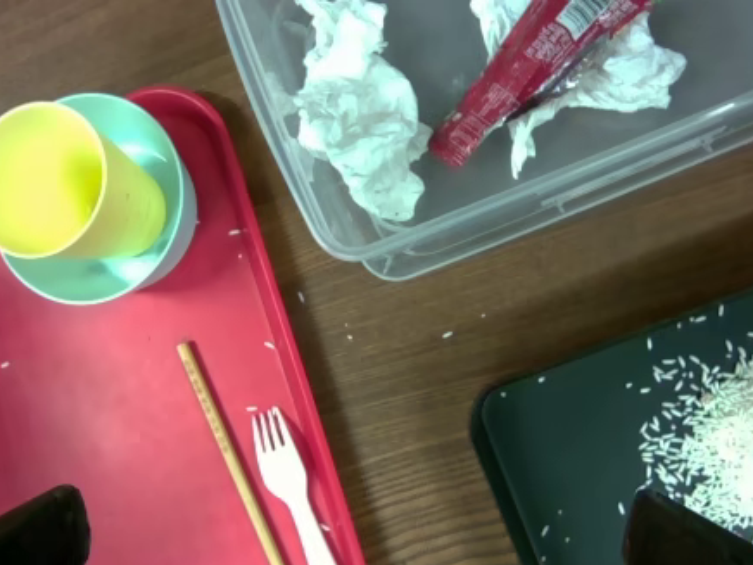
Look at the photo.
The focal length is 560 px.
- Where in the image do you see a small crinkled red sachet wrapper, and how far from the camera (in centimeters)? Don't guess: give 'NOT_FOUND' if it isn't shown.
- 534,69, 29 cm
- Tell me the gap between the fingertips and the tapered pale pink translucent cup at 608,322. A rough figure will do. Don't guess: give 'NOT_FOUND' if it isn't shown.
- NOT_FOUND
